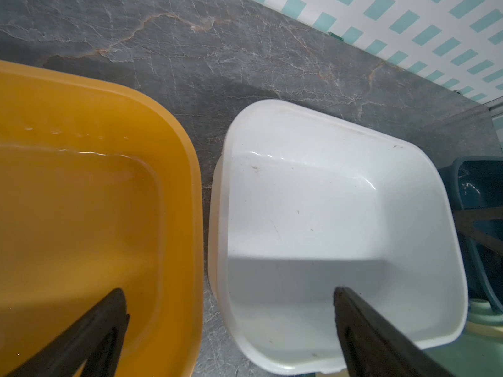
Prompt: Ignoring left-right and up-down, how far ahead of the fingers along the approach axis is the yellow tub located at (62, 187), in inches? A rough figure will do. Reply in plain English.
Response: Counting only the direction the gripper points, the yellow tub located at (62, 187) is ahead of the jaw tips by 3 inches.

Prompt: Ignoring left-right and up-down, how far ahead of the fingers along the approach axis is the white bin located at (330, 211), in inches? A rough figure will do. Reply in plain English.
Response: Counting only the direction the gripper points, the white bin located at (330, 211) is ahead of the jaw tips by 5 inches.

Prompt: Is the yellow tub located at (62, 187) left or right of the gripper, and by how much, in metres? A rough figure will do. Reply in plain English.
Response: Compared with the fingertips, the yellow tub located at (62, 187) sits off to the side by 0.12 metres to the left.

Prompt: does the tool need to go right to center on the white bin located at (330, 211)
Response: yes

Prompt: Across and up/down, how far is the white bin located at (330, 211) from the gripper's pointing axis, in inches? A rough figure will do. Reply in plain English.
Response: To center the white bin located at (330, 211) on the tool axis, the gripper moves 5 inches to the right and 2 inches down.

